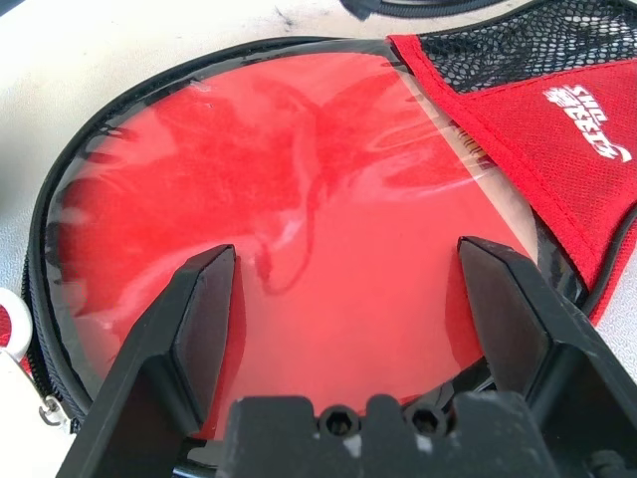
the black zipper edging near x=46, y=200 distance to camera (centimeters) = 14.0
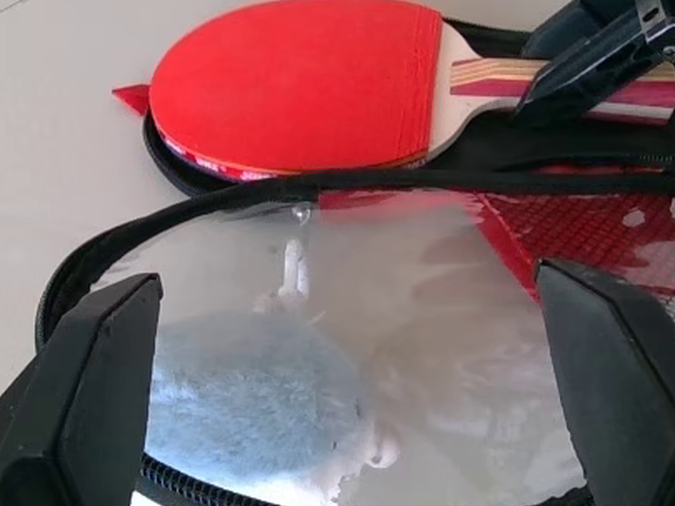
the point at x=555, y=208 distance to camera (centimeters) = 26.5
